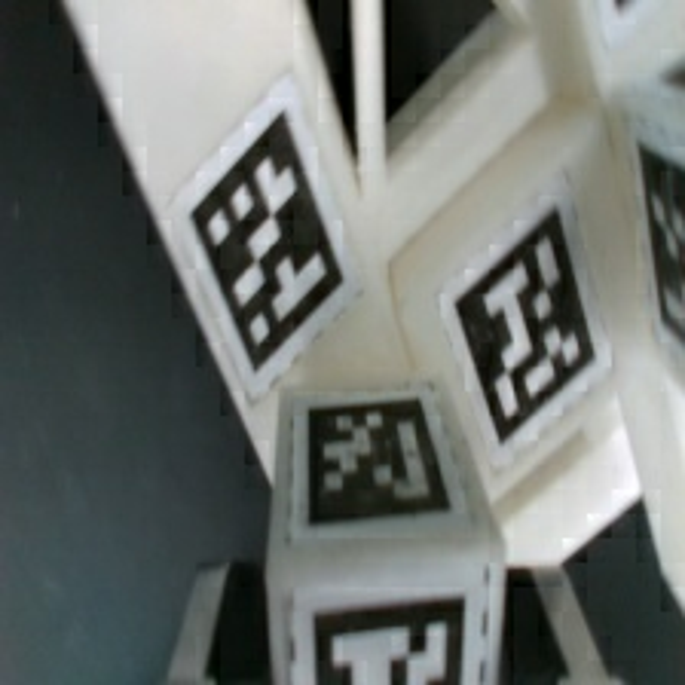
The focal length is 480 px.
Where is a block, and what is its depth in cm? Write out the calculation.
Location: (386, 564)
Opposite edges: (270, 535), (496, 535)
Apparent size = 496 - 270 = 226 px
Actual size ≈ 2.9 cm
Distance = focal length * actual size / apparent size = 480 * 2.9 / 226 = 6.2 cm
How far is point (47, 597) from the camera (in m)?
0.224
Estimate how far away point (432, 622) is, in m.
0.062
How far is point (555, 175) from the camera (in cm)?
8.5
